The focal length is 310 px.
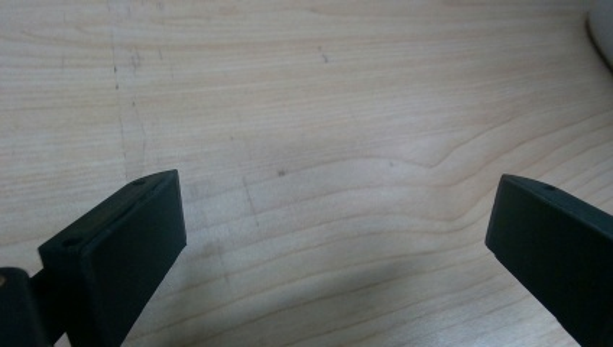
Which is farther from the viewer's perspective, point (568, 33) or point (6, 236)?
point (568, 33)

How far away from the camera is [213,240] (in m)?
0.112

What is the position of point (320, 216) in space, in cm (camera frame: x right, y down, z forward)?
(0.5, 1.6, 12.1)

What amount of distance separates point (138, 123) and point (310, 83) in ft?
0.260

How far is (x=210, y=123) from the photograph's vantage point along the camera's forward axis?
0.443ft

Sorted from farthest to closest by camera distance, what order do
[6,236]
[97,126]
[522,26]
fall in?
[522,26] > [97,126] > [6,236]

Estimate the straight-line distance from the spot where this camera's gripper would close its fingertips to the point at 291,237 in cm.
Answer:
2.2

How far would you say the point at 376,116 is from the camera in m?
0.149

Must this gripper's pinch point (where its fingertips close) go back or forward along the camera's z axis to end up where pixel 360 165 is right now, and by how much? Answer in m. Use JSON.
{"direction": "forward", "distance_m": 0.021}

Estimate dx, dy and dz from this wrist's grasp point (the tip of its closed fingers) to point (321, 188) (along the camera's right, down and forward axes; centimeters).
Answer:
(-0.4, -0.1, 1.4)

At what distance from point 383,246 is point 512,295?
52 mm

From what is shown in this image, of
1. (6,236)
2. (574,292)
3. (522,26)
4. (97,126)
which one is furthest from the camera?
(522,26)

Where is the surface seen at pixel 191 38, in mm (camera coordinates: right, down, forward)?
(-58, -68, 157)

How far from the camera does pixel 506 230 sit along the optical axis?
81mm

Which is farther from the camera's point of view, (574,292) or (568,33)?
(568,33)

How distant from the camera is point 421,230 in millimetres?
124

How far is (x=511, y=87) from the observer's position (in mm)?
172

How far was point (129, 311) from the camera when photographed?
6.5cm

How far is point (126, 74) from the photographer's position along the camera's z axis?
14.2cm

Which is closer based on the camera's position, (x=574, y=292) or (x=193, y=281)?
(x=574, y=292)

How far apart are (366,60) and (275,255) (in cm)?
11.3

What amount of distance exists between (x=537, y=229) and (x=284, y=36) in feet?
0.469

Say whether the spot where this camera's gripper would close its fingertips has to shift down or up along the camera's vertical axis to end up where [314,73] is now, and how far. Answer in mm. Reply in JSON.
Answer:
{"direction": "up", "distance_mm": 58}

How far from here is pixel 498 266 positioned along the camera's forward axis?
122 millimetres

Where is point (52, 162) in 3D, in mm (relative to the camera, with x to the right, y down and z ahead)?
(-96, -4, 117)

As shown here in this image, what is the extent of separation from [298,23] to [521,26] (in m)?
0.146

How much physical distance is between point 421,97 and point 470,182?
50 mm
